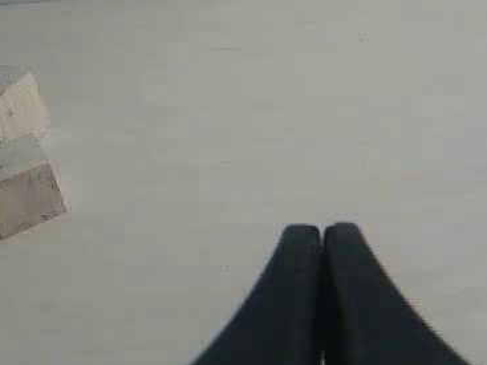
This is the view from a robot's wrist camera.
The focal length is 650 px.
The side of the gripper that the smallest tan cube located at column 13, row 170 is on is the left.
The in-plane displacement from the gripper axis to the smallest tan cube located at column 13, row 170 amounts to 0.176 m left and 0.106 m down.
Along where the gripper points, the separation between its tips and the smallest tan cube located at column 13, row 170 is 0.250 m.
